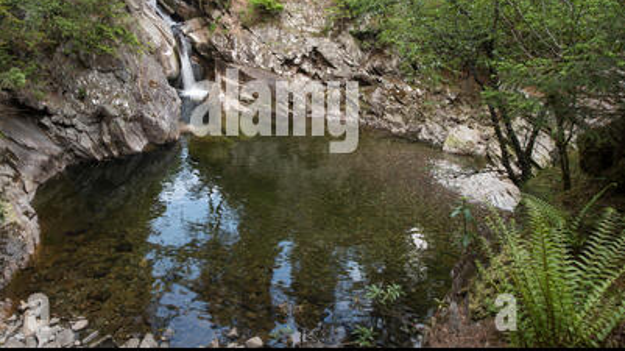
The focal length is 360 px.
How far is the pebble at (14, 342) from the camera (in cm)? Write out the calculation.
Edges: (1, 344), (25, 344)
Physical size ≈ 33.9 cm
Size in pixels = 25 - 1 = 24 px
Distance = focal length × physical size / size in pixels = 360 × 33.9 / 24 = 508.5 cm
